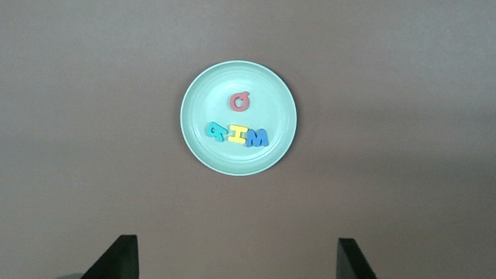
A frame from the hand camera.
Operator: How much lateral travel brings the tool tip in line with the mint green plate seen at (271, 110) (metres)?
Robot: right 0.030 m
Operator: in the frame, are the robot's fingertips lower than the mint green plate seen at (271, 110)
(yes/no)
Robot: yes
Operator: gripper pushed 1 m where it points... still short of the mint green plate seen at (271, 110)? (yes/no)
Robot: no
